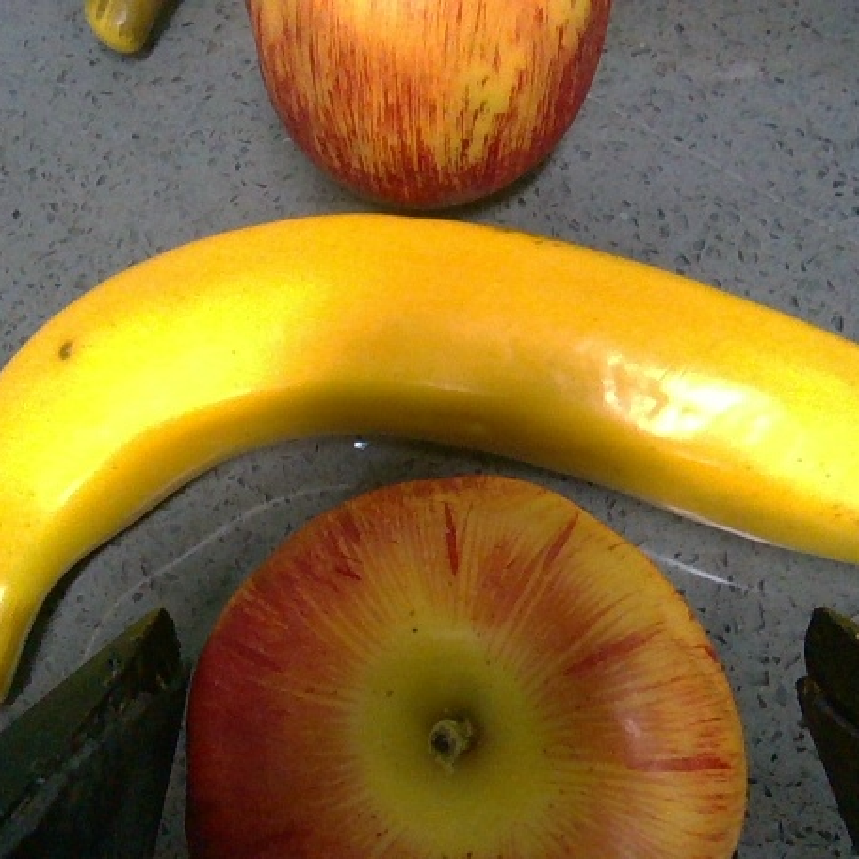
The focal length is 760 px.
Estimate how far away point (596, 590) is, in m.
0.084
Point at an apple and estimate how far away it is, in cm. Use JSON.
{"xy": [458, 697], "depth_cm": 8.1}
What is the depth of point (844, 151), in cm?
17.1
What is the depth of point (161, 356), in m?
0.130
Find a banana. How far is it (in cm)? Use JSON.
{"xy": [571, 358], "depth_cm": 12.3}
